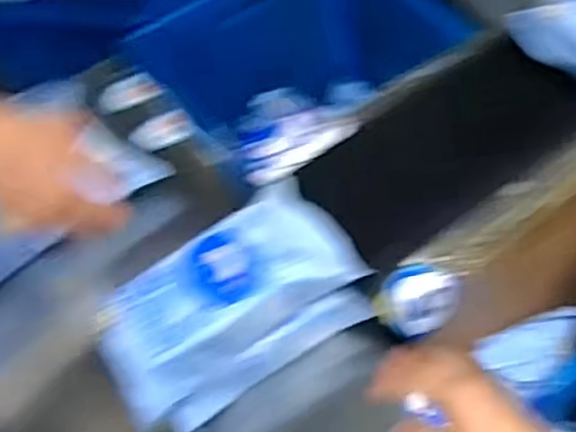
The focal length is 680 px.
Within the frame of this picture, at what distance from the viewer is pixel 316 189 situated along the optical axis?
815 millimetres

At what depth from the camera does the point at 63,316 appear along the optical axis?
92.3 cm

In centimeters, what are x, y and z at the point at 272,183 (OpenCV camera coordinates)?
(-1.4, -3.4, 78.4)

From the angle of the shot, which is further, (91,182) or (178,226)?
(178,226)

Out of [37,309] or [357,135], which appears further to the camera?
[37,309]

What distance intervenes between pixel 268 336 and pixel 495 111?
38.4 cm

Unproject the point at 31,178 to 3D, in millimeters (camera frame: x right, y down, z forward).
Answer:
(-204, -27, 617)

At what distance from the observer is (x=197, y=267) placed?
0.696 m

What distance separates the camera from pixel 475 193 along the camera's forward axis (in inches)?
32.69

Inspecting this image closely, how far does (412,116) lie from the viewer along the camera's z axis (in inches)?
32.61

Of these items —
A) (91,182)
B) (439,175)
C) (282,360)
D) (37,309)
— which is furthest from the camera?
(37,309)

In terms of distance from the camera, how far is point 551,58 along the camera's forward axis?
0.773 meters

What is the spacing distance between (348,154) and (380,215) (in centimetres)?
8.2

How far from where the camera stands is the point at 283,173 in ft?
2.635

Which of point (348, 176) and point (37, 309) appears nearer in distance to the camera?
point (348, 176)

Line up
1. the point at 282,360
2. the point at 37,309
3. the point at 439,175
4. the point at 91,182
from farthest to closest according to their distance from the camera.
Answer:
the point at 37,309
the point at 439,175
the point at 282,360
the point at 91,182

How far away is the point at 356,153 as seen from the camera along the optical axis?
0.826m

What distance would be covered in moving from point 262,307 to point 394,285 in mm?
132

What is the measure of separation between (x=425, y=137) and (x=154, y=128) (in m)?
0.392

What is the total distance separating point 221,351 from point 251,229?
126mm

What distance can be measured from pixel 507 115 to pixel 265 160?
29.4cm

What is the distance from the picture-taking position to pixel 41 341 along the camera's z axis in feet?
3.002

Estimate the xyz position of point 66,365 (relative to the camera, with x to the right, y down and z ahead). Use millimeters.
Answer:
(-275, 192, 913)
